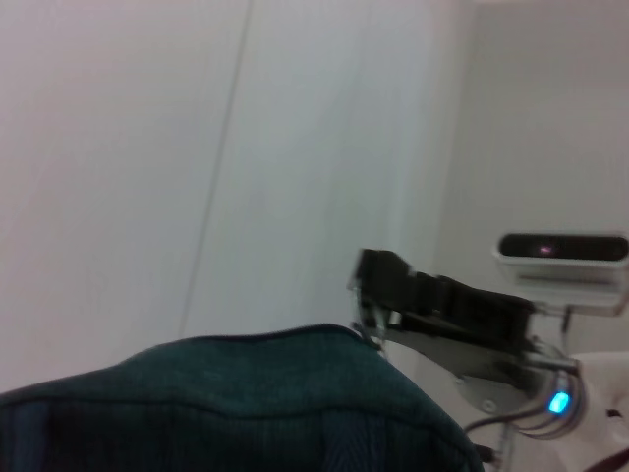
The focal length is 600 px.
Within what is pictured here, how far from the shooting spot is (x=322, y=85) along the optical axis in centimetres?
80.6

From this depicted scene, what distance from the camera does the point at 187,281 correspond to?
0.619 m

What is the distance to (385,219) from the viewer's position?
1072mm

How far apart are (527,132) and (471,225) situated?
248mm

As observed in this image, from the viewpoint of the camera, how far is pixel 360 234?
98.3 cm

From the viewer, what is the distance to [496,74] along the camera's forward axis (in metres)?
1.431

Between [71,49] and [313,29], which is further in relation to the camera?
[313,29]

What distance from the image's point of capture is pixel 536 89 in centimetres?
138.9

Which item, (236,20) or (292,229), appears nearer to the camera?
(236,20)

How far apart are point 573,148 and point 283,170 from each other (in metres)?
0.853

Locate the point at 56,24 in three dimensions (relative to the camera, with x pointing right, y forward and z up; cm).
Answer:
(-18.6, 44.8, 15.9)

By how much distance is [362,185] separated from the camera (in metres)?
0.963

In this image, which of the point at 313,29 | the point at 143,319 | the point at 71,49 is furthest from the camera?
the point at 313,29

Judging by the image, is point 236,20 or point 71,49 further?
point 236,20

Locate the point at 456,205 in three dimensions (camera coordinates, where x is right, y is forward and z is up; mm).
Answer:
(345, 1399, 79)

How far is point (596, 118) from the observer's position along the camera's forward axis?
1325 millimetres

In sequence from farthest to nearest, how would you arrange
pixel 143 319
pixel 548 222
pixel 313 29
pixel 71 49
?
pixel 548 222 → pixel 313 29 → pixel 143 319 → pixel 71 49

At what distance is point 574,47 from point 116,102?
120.0 cm

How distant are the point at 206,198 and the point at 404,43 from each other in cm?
57.0

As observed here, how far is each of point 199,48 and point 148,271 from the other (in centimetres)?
22.2

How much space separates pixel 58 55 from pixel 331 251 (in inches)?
20.65

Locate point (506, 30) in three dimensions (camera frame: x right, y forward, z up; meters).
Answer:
(0.474, 1.446, 0.497)

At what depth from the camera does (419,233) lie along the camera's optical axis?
4.064 ft
